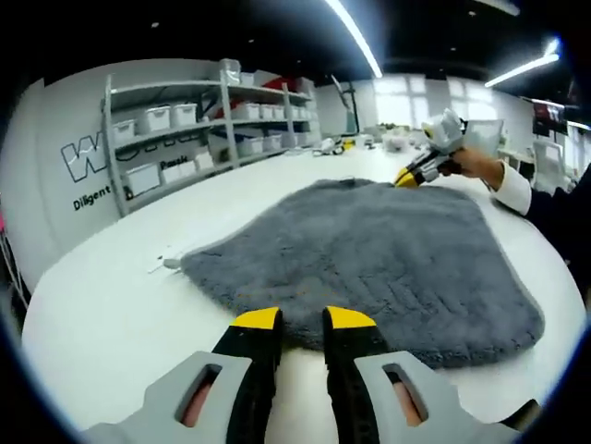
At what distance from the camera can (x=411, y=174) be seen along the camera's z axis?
34.9cm

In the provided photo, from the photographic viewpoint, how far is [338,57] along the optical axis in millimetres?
3388

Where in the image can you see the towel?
[378,250]

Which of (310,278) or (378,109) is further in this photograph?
(378,109)

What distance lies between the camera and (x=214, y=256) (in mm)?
192

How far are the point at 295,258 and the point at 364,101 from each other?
647.8cm

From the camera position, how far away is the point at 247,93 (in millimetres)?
2601

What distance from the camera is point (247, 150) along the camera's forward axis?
9.591 ft

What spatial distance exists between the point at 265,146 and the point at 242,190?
2953mm

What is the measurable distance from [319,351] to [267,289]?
0.205 ft

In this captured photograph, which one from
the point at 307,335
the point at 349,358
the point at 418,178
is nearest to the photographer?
the point at 349,358

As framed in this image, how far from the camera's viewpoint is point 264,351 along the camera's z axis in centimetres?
6.6

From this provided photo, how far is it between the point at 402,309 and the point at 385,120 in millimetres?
6337

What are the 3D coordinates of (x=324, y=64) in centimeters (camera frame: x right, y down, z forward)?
(64.6, -397.2, 375.3)

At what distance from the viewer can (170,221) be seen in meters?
0.392

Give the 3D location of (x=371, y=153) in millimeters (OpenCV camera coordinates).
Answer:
(385, -361, 944)

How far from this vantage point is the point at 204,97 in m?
2.162

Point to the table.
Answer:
(112, 304)

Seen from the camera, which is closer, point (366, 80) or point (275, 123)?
point (275, 123)
